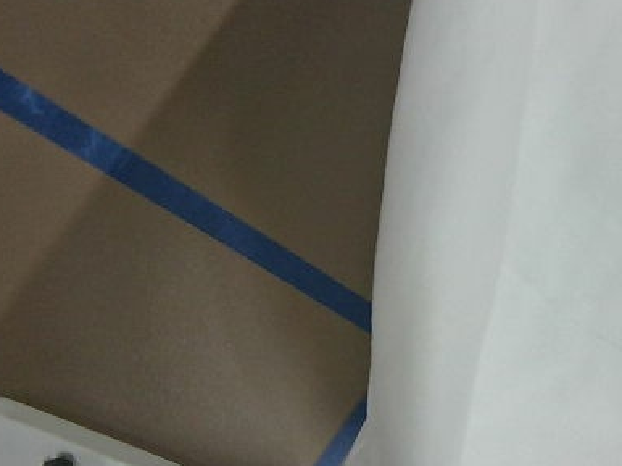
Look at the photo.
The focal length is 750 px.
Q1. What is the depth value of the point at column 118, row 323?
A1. 0.256 m

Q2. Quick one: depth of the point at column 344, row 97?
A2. 0.259 m

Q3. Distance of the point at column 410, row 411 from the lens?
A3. 0.178 m

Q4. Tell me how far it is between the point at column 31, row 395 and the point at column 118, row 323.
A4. 0.036 m

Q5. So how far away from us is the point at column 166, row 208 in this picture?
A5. 0.250 m

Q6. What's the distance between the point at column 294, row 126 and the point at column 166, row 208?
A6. 0.051 m

